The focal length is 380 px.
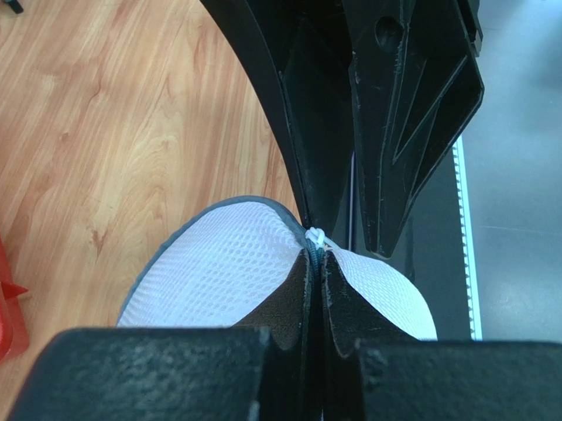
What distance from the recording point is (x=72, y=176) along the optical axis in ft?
1.198

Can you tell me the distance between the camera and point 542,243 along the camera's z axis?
0.392 m

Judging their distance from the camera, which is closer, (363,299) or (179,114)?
(363,299)

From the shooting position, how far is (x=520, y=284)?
1.213 ft

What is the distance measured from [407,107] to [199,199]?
26.8cm

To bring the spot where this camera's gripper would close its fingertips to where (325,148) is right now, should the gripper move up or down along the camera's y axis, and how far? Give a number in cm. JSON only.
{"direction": "up", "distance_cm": 4.5}

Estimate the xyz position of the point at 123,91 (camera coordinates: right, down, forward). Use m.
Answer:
(-0.160, -0.122, 0.408)

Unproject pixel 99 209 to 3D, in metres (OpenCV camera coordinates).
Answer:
(-0.161, -0.001, 0.356)

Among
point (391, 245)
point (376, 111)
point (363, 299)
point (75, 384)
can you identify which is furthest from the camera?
point (391, 245)

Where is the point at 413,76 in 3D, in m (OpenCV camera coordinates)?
(0.048, -0.048, 0.134)

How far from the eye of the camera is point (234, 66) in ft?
1.439

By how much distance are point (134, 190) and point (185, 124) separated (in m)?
0.087

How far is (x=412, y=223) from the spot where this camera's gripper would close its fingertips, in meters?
0.263

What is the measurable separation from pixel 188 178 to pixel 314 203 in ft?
0.820

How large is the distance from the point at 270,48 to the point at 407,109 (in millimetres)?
52

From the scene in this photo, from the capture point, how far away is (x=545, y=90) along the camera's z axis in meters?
0.486

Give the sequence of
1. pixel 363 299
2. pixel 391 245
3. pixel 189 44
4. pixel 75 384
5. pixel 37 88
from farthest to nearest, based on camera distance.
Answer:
pixel 189 44 > pixel 37 88 > pixel 391 245 > pixel 363 299 > pixel 75 384

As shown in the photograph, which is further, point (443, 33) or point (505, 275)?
point (505, 275)

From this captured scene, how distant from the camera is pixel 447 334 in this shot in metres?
0.341

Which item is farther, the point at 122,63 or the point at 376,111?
the point at 122,63

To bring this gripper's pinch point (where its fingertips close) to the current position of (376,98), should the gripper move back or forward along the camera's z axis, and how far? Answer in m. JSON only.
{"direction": "back", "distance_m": 0.031}

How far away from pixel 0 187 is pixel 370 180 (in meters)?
0.354

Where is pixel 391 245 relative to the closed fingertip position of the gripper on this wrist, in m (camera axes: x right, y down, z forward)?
(0.027, -0.007, -0.008)

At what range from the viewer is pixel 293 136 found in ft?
0.468

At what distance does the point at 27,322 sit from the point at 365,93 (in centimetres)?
32.2

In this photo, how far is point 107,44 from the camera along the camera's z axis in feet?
1.406

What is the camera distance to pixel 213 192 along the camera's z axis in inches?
14.75
